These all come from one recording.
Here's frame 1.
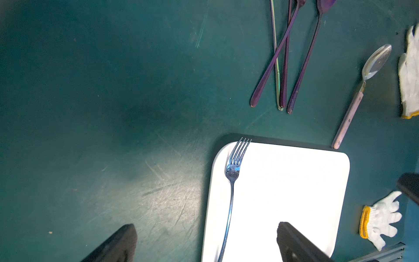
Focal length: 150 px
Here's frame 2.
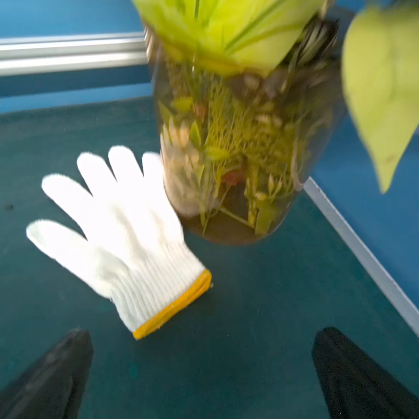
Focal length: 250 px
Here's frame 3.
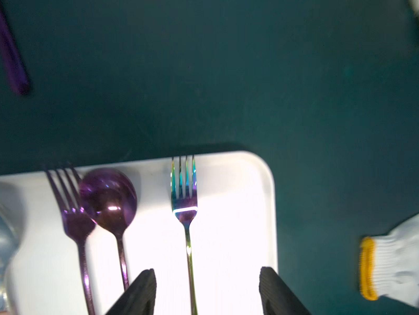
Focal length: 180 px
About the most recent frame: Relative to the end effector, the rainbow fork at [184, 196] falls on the left.
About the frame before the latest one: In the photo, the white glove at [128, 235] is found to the left of the gripper.
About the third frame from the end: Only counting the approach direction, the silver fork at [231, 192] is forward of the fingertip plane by 0.084 m.
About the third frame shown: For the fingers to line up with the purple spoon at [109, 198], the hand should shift 0.076 m left.
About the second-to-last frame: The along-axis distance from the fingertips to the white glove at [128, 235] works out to 0.148 m.
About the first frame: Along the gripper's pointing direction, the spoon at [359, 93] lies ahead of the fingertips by 0.228 m.
